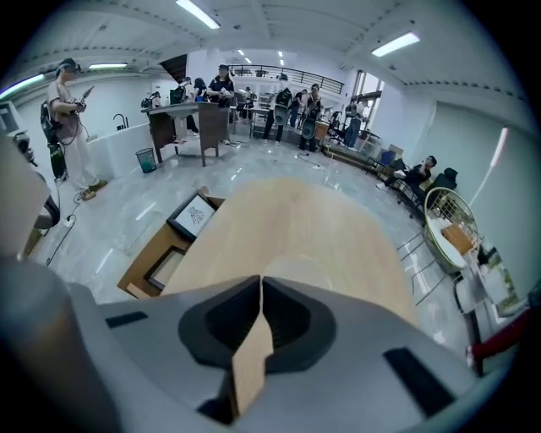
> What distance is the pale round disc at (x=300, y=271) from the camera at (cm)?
The distance from the camera to the pale round disc at (x=300, y=271) is 20.4 centimetres.
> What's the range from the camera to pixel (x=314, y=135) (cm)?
Seen from the camera, pixel (x=314, y=135) lies at a depth of 250.2 centimetres.
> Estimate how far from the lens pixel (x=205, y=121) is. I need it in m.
From the viewpoint of this photo, pixel (x=205, y=121) is 1.167 metres away.
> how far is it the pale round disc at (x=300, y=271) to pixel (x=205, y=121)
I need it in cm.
The direct distance between the pale round disc at (x=300, y=271) and pixel (x=205, y=121) works out to 166.3 centimetres.
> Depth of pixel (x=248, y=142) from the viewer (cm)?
From the viewpoint of this photo, pixel (x=248, y=142) is 256.2 centimetres away.
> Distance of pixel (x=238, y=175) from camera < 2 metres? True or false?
True
